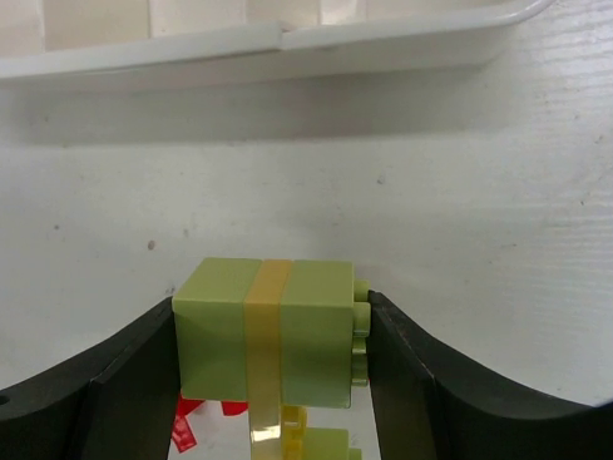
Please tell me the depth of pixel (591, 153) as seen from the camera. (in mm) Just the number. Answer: 182
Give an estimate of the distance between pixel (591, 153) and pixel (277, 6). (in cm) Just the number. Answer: 13
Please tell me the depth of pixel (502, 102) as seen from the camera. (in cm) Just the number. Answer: 19
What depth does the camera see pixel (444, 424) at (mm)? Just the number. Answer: 69
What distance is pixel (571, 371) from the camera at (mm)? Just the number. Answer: 194
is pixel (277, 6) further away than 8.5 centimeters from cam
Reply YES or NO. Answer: YES
